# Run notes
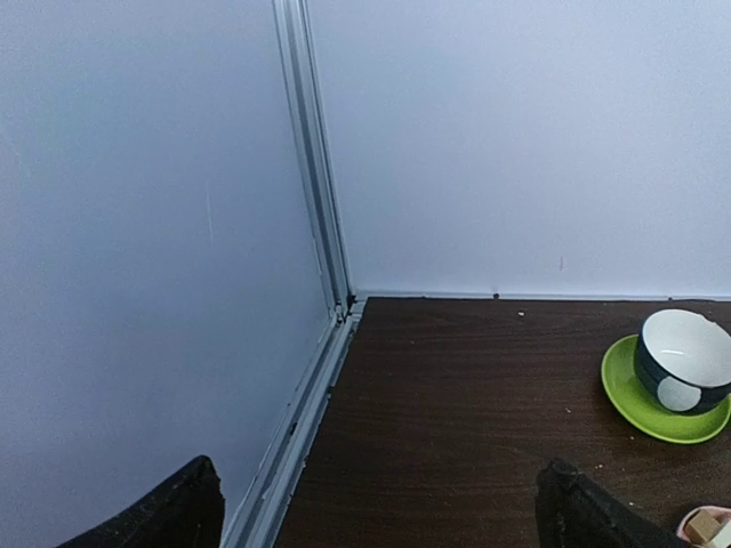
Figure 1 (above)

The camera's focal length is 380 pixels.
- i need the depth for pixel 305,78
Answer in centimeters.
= 40.5
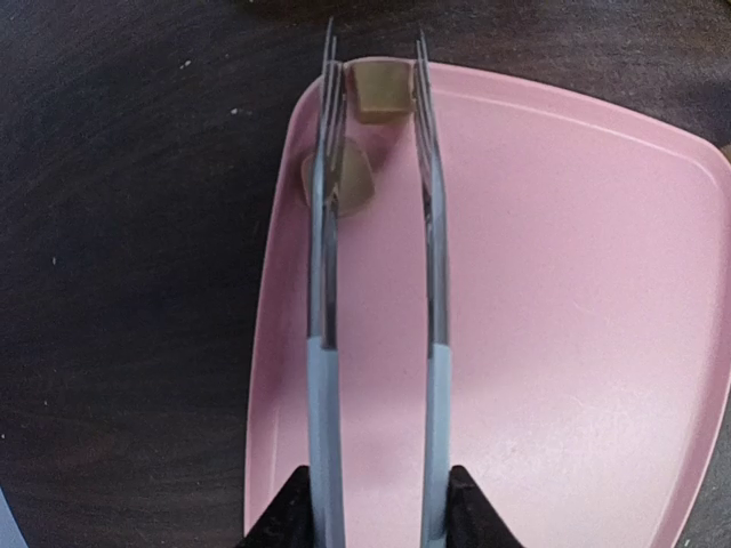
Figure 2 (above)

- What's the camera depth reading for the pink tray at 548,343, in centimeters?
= 14.7
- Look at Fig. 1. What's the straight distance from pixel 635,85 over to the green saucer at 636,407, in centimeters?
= 35.6
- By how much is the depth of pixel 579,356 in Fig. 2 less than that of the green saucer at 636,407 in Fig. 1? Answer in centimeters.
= 14.4
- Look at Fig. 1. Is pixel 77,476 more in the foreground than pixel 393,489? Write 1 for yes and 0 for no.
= 1
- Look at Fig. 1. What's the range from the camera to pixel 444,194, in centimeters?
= 46.6
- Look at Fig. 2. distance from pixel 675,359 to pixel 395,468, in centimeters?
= 14.1
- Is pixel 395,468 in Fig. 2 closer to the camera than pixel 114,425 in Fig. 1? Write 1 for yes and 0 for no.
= 1
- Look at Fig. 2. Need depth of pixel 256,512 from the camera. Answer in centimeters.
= 15.3
